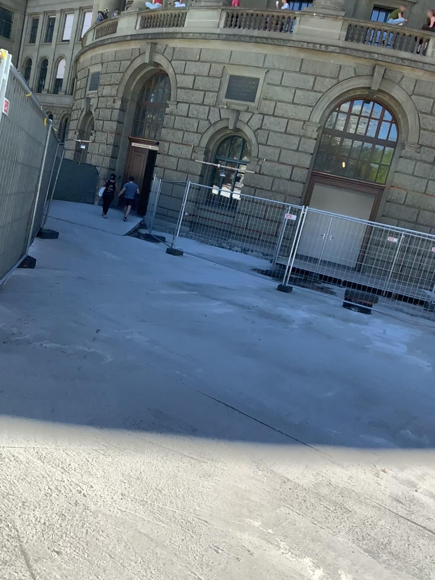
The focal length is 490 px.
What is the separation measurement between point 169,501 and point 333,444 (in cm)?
149

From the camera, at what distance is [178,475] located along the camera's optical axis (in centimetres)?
249

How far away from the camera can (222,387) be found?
391 centimetres

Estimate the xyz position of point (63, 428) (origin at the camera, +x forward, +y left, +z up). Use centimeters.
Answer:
(265, 85, -76)

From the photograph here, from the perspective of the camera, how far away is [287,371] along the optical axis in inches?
188

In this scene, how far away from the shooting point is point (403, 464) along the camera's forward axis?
3.26 m

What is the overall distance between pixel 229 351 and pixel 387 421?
167cm

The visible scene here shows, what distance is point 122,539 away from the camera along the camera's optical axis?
1.94 metres

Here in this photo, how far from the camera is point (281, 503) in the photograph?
2.47 m

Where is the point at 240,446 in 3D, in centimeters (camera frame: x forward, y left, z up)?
(297, -13, -97)

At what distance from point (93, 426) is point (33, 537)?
0.94 m

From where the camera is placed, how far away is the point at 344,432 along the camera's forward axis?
141 inches

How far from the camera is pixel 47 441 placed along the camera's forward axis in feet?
8.14

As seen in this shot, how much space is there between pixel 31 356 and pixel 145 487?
1.66 metres

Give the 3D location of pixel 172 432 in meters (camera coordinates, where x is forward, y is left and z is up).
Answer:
(2.93, 0.28, -0.87)

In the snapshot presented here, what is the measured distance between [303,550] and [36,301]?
12.0 ft

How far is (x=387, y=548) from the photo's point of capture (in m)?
2.32
